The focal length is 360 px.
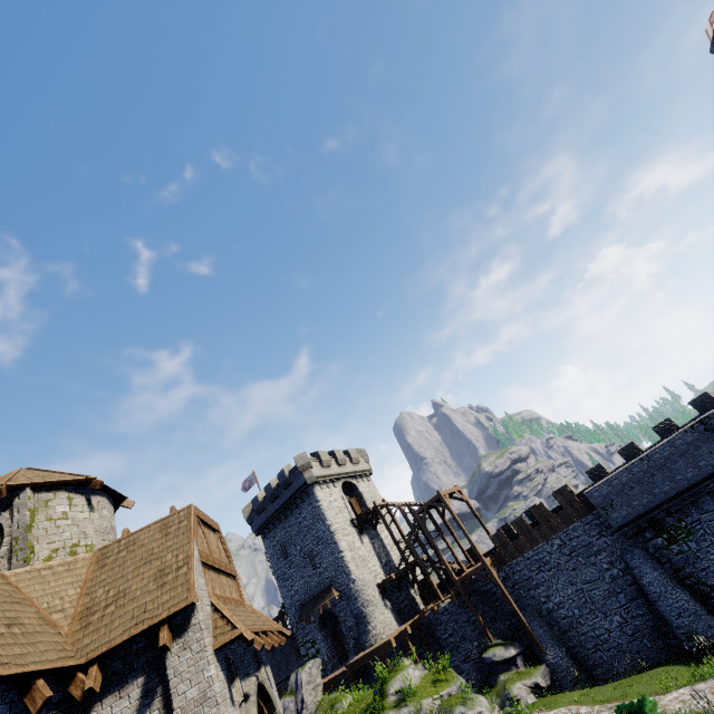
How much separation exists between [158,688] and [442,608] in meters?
26.4

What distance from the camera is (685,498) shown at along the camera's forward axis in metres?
21.5

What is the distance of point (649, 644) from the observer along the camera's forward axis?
21.7m

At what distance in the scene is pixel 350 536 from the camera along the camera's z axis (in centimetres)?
3403

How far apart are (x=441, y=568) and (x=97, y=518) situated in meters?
27.7

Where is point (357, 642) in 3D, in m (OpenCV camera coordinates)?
(0.05, 23.78, 29.78)

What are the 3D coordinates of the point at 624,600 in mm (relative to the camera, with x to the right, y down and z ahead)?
(17039, 15545, 22766)

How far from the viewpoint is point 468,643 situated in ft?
87.5

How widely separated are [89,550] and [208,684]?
661 cm

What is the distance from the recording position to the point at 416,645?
28656mm

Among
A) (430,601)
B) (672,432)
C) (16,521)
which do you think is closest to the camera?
(16,521)

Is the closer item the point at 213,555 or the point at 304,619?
the point at 213,555

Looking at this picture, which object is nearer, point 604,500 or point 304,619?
point 604,500

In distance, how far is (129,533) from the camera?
37.8ft

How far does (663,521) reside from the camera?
72.6 ft

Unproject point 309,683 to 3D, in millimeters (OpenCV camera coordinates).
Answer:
(-2646, 18210, 19922)

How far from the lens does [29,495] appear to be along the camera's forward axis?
11.4 m

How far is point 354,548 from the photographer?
33062mm

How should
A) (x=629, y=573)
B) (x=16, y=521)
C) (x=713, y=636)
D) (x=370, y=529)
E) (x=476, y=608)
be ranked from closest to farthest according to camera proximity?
(x=16, y=521)
(x=713, y=636)
(x=629, y=573)
(x=476, y=608)
(x=370, y=529)

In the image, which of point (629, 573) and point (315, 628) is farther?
point (315, 628)

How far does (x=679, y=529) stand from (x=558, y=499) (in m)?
6.53

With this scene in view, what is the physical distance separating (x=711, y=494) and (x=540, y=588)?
12.3 meters

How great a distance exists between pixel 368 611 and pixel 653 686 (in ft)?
61.6
